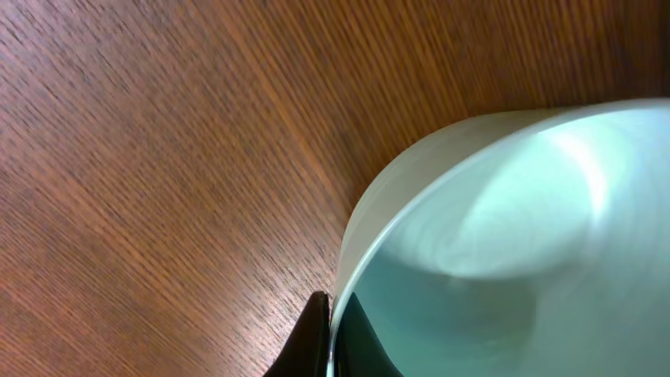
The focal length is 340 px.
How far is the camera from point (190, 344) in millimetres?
143

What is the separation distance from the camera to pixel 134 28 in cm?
9.2

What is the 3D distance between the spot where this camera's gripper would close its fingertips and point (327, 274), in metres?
0.035

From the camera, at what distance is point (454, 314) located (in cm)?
13.4

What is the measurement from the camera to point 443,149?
97 millimetres

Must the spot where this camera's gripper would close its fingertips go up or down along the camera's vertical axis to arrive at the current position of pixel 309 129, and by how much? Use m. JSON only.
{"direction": "up", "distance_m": 0.052}

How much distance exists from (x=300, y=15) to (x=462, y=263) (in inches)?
4.05

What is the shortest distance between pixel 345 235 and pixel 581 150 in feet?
0.268

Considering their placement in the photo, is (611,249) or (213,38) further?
(611,249)

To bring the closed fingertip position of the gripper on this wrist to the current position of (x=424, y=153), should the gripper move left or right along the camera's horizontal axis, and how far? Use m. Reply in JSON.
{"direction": "right", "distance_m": 0.027}

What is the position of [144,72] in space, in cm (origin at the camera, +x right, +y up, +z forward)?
(-5.5, 3.4, 9.7)

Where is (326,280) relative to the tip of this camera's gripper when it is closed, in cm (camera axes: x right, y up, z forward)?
(-0.3, -0.1, 3.6)

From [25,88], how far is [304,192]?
0.087 meters

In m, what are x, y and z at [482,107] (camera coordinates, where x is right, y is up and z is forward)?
(0.045, 0.025, 0.105)

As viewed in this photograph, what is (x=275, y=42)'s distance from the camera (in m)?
0.095

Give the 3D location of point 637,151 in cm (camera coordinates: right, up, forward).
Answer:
(9.4, 1.2, 10.5)

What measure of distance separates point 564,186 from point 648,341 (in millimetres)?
61

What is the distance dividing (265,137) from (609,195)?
0.119m

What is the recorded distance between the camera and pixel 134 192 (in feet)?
0.370

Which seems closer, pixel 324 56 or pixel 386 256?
pixel 324 56

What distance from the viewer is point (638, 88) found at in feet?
0.342

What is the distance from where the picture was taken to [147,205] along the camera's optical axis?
11.5 cm

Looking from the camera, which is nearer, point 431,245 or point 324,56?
point 324,56

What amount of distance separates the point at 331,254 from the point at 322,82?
6.2 cm

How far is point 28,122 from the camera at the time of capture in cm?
10.2
